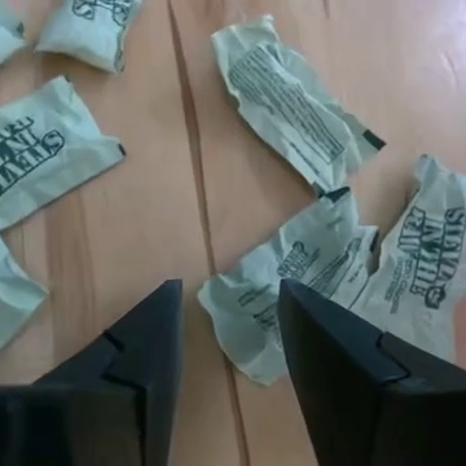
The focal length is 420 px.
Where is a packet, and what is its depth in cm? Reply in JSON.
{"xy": [290, 110], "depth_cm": 12.5}
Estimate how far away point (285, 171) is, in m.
0.129
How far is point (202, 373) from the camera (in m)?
0.111
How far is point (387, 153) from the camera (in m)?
0.135
